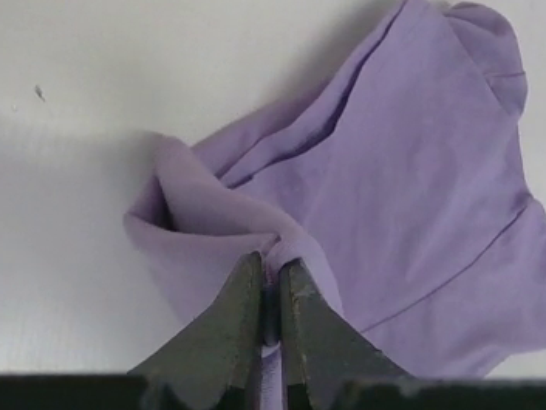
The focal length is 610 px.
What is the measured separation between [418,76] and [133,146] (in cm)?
17.5

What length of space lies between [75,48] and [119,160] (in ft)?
0.18

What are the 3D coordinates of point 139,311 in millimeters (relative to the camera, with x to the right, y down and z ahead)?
(-68, 54, 309)

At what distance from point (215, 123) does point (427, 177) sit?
13.8cm

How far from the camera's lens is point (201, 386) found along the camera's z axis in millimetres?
74

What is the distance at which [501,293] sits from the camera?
416 millimetres

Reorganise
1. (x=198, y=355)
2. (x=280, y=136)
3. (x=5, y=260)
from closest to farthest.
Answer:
(x=198, y=355) → (x=5, y=260) → (x=280, y=136)

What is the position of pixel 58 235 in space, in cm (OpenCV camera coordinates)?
(-10.2, 1.5, 28.8)

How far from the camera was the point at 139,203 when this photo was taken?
28.1 centimetres

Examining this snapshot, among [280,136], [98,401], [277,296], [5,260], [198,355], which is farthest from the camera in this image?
[280,136]

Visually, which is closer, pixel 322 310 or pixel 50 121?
pixel 322 310

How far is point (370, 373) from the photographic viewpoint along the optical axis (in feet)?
0.26

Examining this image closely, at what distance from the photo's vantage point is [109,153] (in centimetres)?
29.6

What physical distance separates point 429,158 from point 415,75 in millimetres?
51

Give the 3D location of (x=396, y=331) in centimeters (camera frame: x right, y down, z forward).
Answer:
(7.6, 7.8, 37.6)

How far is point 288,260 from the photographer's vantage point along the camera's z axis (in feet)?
0.46

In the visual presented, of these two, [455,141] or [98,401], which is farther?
[455,141]

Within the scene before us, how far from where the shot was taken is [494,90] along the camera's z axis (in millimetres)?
390

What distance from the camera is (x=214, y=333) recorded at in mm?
95

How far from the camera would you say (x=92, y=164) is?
0.961 ft

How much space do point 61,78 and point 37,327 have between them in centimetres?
11.8

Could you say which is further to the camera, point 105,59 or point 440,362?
point 440,362

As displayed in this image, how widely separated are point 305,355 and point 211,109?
0.25 metres
